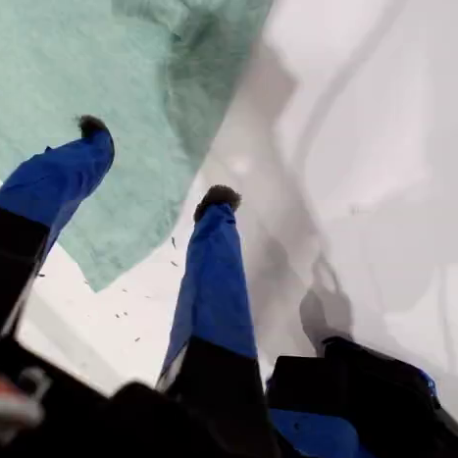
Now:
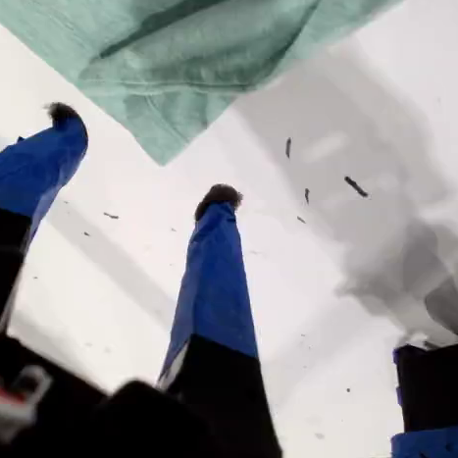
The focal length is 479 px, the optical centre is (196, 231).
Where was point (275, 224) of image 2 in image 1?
[152, 261]
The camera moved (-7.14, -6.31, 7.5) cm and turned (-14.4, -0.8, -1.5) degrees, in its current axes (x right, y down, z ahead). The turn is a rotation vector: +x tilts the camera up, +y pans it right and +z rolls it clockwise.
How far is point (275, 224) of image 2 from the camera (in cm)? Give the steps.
Same point in image 1: (152, 261)
Lens distortion: small
With the camera's turn undone = (152, 261) rotated by (14.4, 0.8, 1.5) degrees = (159, 138)
Parallax in x = 159 - 275 = -116 px
Pixels from centre = 159 - 196 = -37 px
Depth = (focal length · move right - pixels from centre · move ahead) / parallax = (479 · (-7.14) - (-37) · 7.5) / (-116) = (-3420.06 - (-277.5)) / (-116) = -3142.56 / (-116) = 27.1 cm
